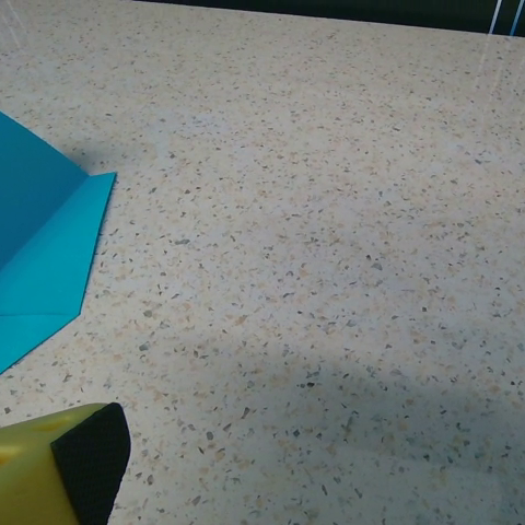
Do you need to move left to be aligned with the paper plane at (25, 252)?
Yes.

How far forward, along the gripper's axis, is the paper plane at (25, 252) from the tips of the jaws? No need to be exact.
0.13 m.

